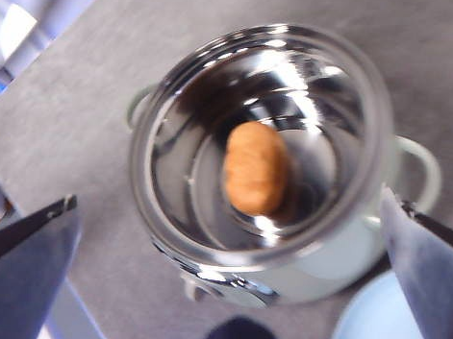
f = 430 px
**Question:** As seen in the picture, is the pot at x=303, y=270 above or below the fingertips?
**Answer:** below

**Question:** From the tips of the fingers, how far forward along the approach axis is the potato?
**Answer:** 0.229 m

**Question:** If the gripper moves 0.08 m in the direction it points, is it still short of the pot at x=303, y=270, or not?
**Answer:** yes

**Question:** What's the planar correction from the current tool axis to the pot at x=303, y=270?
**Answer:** 0.053 m right, then 0.149 m down

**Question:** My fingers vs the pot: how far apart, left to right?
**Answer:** 0.053 m right

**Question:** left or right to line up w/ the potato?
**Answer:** right

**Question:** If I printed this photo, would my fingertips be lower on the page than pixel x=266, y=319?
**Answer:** no

